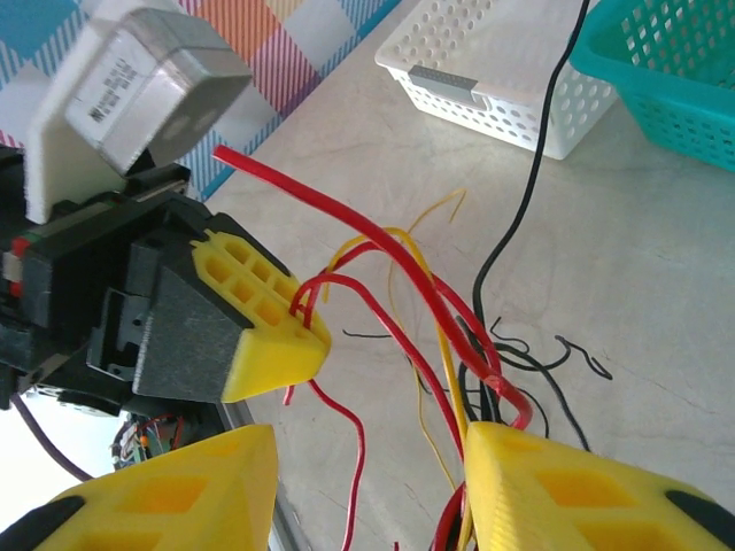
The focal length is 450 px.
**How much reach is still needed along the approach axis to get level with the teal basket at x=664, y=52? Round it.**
Around 29 cm

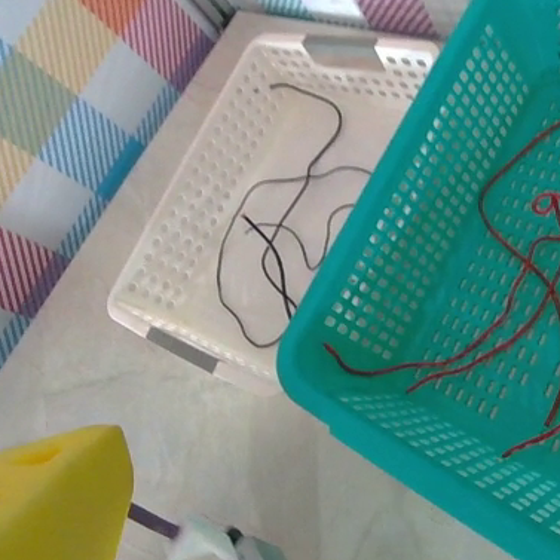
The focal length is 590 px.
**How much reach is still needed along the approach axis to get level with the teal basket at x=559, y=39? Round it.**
Around 41 cm

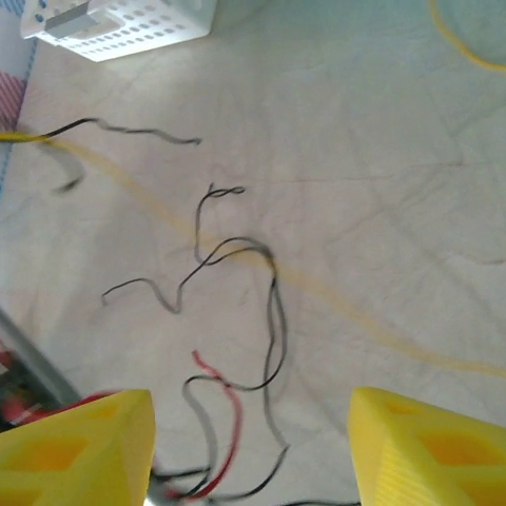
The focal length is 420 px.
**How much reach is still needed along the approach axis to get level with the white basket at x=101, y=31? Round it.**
Around 35 cm

